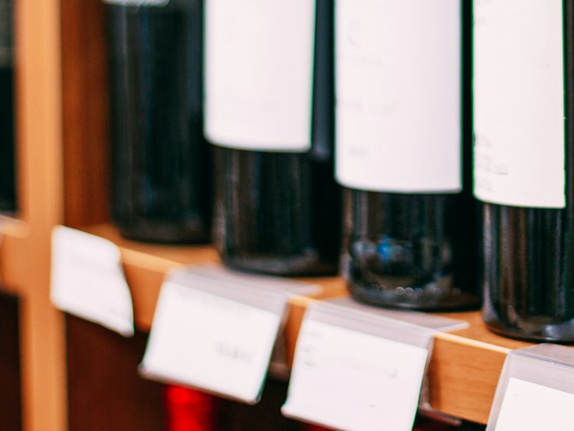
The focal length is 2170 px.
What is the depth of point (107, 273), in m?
0.910
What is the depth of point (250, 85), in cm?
88.1
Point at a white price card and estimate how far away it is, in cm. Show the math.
Location: (218, 329)
Edge pixels: (139, 367), (318, 287)
Size in pixels = sqrt((318 - 139)^2 + (367 - 287)^2) = 196 px
Actual size ≈ 7.8 cm
Distance from the camera = focal length * actual size / size in pixels = 2170 * 7.8 / 196 = 86.4 cm
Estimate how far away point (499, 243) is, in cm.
80.5
